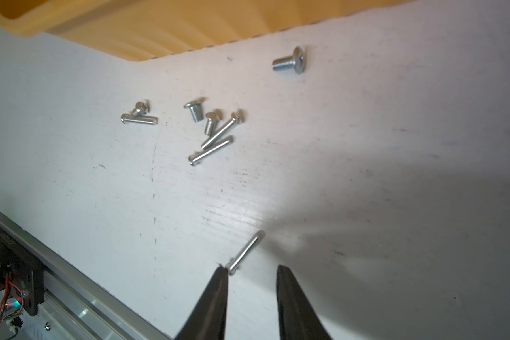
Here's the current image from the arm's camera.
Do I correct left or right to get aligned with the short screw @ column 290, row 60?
right
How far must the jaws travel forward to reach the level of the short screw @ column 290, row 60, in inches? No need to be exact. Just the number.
2
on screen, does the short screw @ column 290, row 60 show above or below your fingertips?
above
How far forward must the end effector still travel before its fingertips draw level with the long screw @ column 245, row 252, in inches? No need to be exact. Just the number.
1
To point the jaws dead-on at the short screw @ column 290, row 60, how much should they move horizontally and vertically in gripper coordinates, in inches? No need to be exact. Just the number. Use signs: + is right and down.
[1, -4]
